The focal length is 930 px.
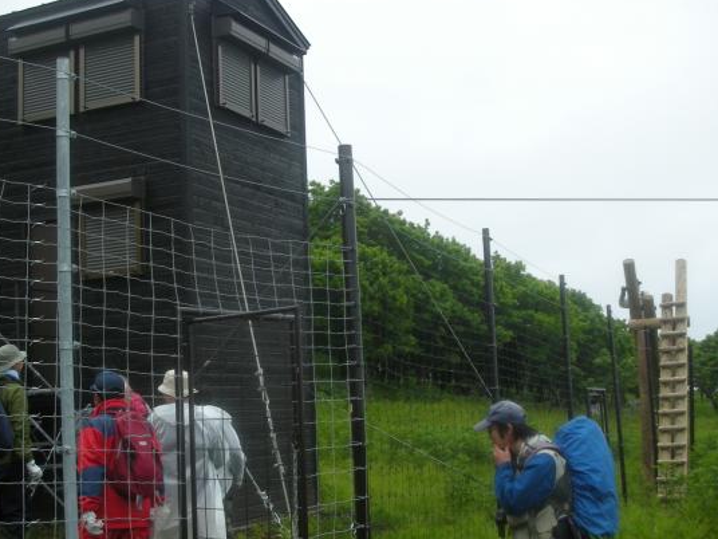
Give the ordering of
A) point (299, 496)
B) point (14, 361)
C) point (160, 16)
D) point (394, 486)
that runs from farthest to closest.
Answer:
point (160, 16) → point (394, 486) → point (14, 361) → point (299, 496)

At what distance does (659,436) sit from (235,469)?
9.26 m

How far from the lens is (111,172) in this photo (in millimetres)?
13826

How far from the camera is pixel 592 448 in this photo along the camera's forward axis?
5474mm

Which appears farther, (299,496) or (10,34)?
(10,34)

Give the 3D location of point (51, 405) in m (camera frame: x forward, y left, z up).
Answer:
(13.10, 4.39, -1.94)

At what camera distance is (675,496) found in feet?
41.6

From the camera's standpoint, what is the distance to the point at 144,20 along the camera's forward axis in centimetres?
1388

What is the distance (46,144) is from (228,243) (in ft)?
10.9

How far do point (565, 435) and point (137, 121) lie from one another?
984 centimetres

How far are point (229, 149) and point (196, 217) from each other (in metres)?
1.56

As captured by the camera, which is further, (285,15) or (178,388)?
(285,15)

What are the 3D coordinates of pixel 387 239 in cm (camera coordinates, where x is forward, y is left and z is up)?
(3139, -96, 102)

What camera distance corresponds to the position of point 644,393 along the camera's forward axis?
46.1 ft

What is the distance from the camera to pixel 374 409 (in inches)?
365

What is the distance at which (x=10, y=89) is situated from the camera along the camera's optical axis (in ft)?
48.7

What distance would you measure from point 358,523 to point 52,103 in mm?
10401

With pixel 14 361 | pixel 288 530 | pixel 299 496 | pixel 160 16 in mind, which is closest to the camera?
pixel 299 496

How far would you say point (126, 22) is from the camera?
44.7ft

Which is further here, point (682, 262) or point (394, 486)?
point (682, 262)

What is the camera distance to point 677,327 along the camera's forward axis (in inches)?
564

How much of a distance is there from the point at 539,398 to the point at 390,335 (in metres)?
2.31

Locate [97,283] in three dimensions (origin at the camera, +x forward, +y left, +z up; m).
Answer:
(13.37, 3.81, -0.20)
